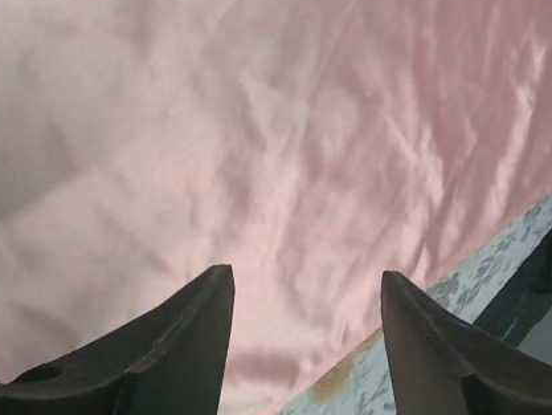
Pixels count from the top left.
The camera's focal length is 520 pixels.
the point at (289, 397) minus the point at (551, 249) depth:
-23.1 cm
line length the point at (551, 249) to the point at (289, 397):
37.6 cm
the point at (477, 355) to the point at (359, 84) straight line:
20.0 cm
